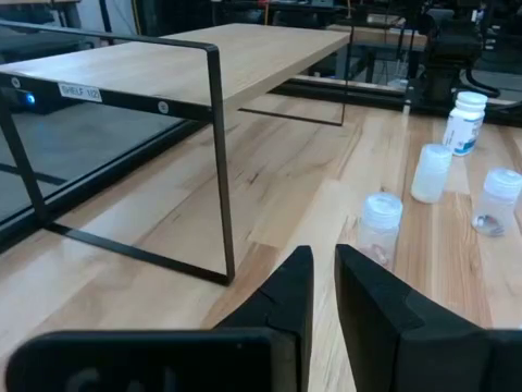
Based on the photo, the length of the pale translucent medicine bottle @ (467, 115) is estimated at 9 cm.
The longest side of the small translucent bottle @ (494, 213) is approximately 7 cm.
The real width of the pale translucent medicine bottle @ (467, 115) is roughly 5 cm.
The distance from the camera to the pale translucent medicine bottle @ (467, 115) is 49 cm.
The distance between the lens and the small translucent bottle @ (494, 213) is 35 cm.
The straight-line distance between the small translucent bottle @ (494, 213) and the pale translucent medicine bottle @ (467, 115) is 20 cm.
